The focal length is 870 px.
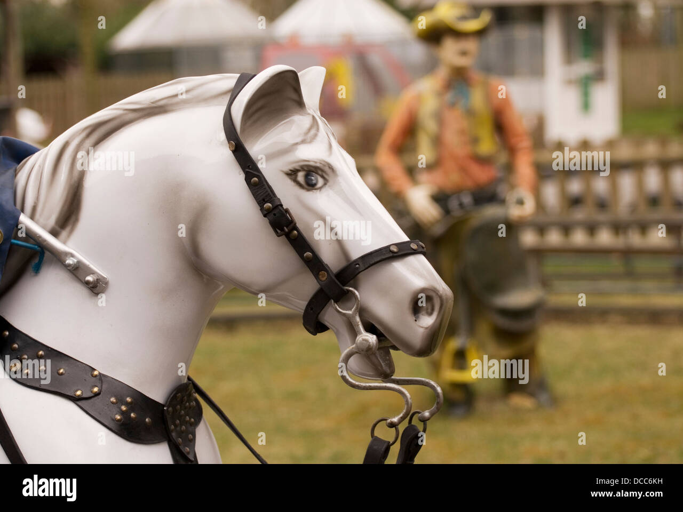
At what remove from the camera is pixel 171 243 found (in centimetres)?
164

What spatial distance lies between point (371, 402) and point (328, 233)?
4945 mm

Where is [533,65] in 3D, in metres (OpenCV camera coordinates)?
(4.22, -4.19, 18.99)

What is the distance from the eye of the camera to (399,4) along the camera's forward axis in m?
22.8

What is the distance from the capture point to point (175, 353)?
1.69 m

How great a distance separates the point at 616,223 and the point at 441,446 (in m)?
4.10

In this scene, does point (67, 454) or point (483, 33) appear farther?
point (483, 33)

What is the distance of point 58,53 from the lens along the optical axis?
26.4 m

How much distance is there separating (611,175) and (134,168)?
8.01 meters

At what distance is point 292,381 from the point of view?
22.9 ft

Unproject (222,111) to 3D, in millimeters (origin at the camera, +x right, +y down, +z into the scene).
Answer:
(-228, -276, 1655)

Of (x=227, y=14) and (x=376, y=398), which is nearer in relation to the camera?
(x=376, y=398)

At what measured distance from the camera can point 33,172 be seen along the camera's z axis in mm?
1680

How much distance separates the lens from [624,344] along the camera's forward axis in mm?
7876

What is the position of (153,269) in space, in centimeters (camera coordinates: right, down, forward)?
(-35, 2, 164)

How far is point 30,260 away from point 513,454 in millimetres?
4051

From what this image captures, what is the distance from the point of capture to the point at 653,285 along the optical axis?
9.42 metres

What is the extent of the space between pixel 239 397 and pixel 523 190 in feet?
8.55

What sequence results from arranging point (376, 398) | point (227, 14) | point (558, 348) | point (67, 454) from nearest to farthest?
point (67, 454) → point (376, 398) → point (558, 348) → point (227, 14)

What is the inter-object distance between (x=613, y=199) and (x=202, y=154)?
26.0 feet

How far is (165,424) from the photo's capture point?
5.43ft

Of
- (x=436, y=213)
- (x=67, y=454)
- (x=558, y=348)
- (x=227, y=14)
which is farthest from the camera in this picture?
(x=227, y=14)

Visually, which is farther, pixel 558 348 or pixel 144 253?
pixel 558 348
